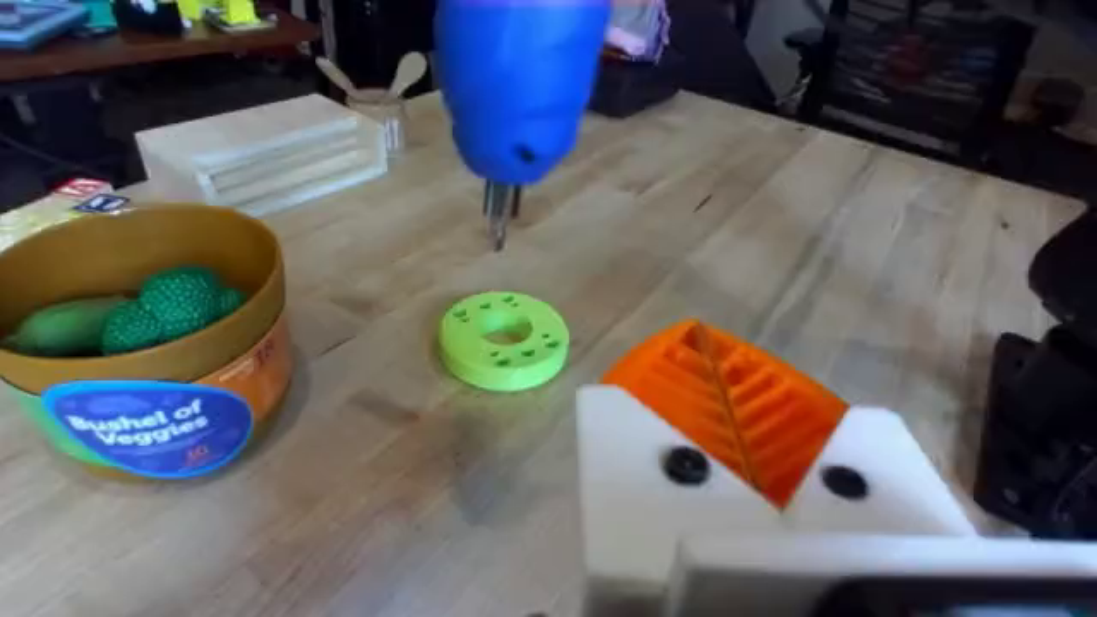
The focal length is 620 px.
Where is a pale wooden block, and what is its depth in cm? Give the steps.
Position in the image: (266, 151)
Endpoints: (151, 184), (392, 132)
Size in pixels = sqrt((392 - 151)**2 + (184 - 132)**2) = 247 px
Actual size ~ 22.1 cm
Depth = focal length * actual size / size in pixels = 620 * 22.1 / 247 = 55.5 cm
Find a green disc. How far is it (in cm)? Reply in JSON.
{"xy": [501, 336], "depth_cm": 43.3}
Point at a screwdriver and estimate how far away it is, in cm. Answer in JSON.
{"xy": [516, 86], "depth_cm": 15.6}
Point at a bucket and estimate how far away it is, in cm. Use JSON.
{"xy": [146, 345], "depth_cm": 27.5}
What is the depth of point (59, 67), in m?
1.071
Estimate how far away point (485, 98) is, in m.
0.160
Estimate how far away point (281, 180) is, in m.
0.562
